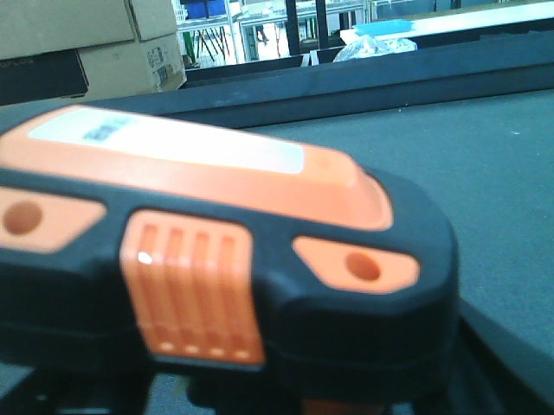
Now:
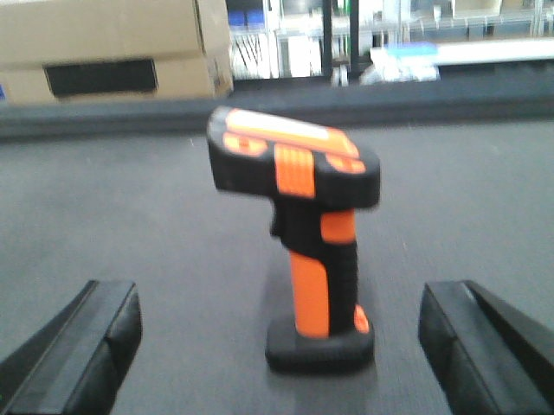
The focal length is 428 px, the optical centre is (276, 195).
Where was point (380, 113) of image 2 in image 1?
[363, 97]
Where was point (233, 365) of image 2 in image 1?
out of view
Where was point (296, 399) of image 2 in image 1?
out of view
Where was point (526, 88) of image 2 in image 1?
[536, 53]
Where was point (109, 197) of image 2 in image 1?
hidden
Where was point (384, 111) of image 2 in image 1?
[368, 93]
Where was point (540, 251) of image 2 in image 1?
out of view
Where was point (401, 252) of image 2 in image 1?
hidden
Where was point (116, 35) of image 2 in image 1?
[26, 24]
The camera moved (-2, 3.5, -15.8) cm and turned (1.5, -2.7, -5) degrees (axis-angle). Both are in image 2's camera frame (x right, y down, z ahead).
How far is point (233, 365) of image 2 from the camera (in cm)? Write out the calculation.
In image 1: out of view, so can't triangulate
Estimated depth ≈ 32.3 cm
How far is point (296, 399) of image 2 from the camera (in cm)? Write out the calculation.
In image 1: out of view, so can't triangulate
Estimated depth ≈ 29.1 cm
